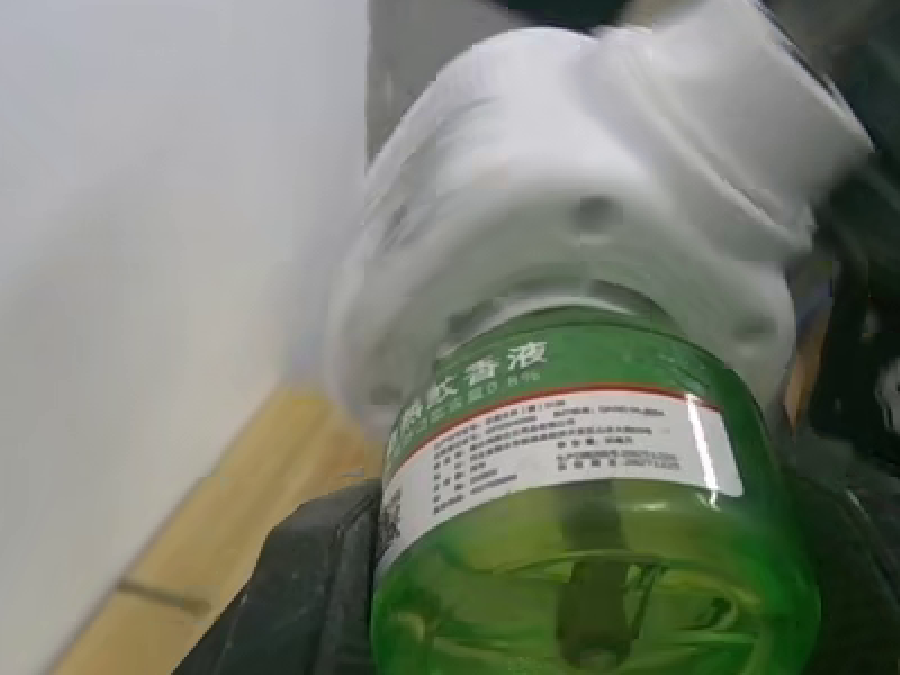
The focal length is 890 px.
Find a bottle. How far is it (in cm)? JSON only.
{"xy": [574, 554], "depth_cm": 7.1}
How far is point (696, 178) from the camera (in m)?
0.089
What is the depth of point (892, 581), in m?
0.068
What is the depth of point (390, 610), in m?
0.075
